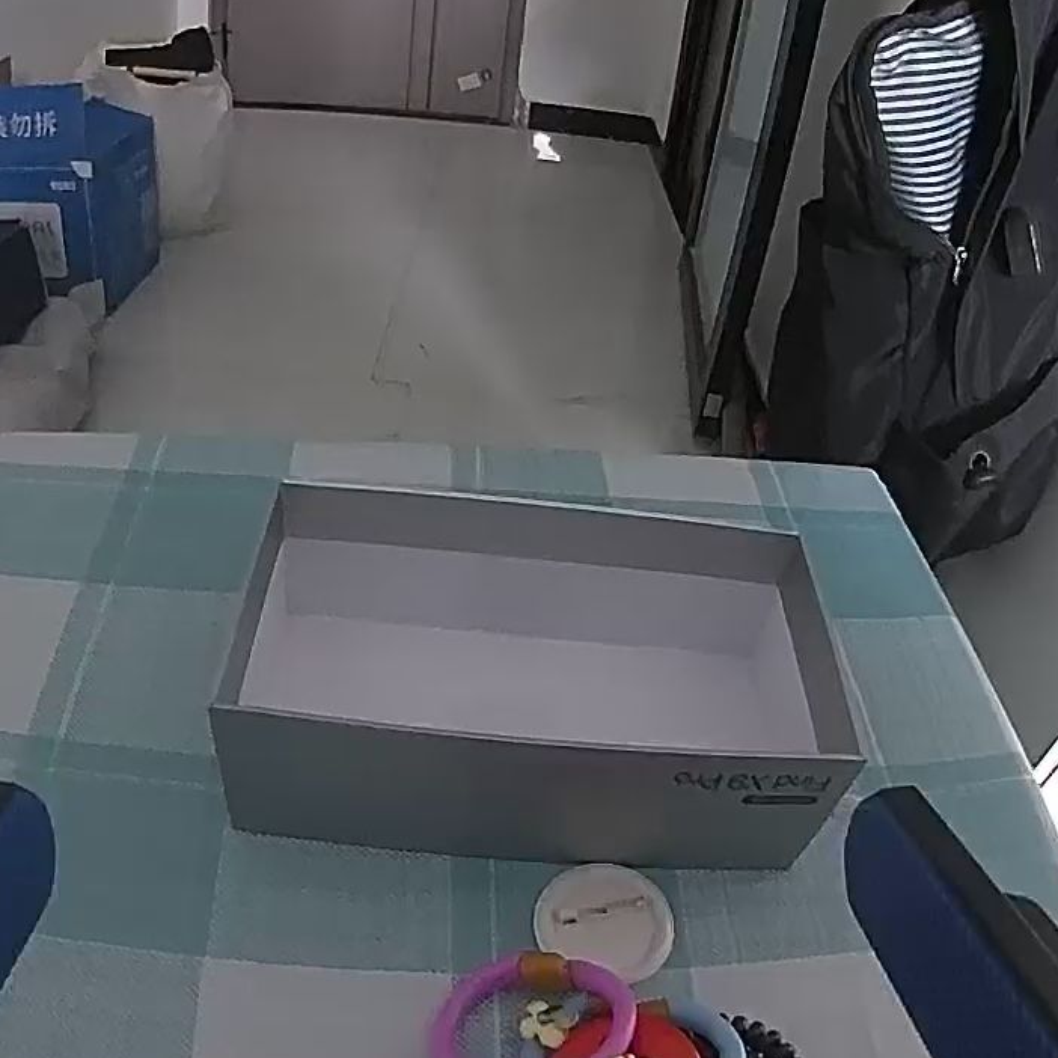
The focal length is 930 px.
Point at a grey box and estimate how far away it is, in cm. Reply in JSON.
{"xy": [475, 677], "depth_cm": 32.4}
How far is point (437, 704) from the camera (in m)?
0.31
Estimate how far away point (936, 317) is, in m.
0.49
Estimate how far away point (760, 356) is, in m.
1.12
